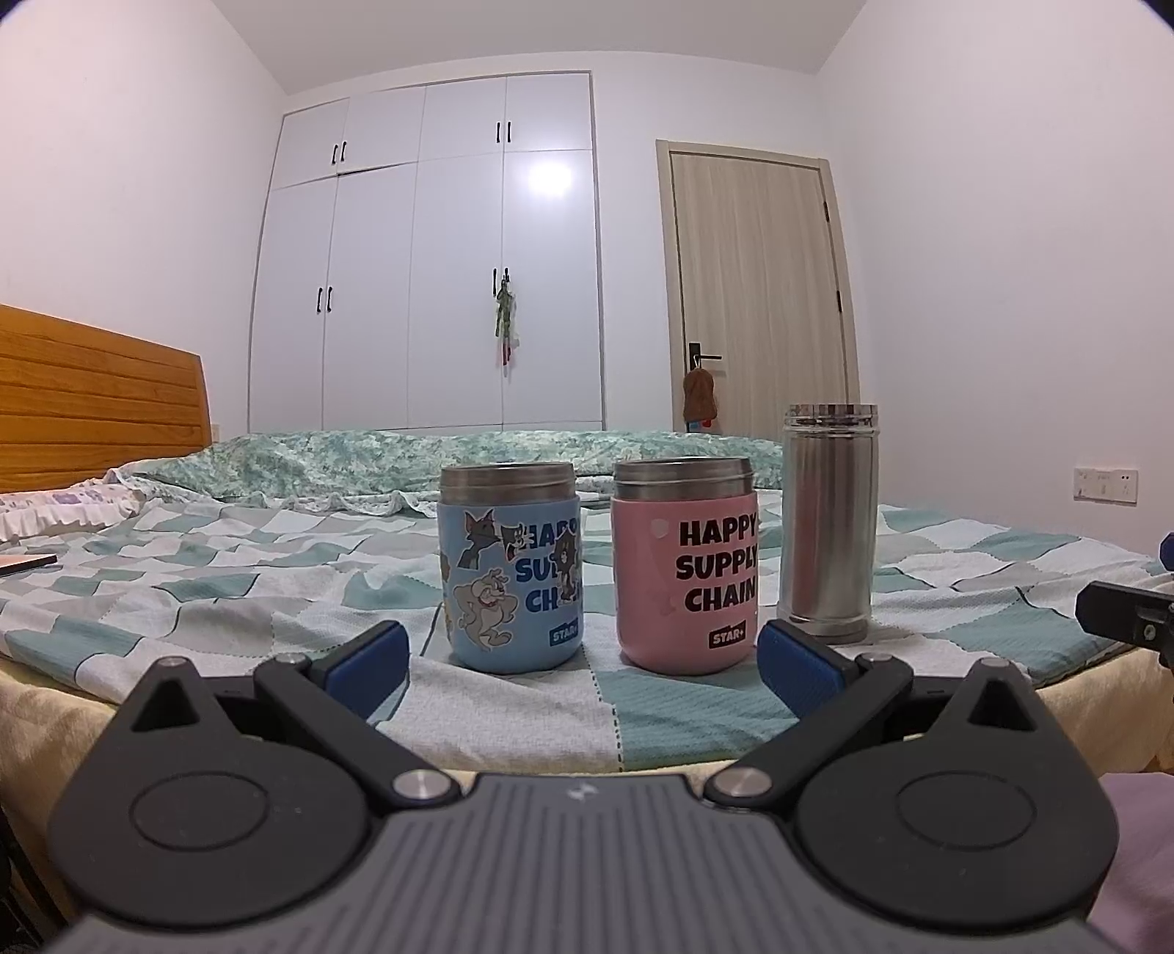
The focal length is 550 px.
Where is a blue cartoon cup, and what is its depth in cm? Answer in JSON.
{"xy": [511, 569], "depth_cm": 27.8}
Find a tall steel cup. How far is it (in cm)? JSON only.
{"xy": [828, 522], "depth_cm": 30.3}
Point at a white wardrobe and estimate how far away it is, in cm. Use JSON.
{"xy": [441, 257], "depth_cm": 229.3}
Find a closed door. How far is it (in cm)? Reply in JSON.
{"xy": [756, 294], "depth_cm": 235.2}
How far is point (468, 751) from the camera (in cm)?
19.1
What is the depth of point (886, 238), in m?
2.022
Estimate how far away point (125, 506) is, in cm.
90.3
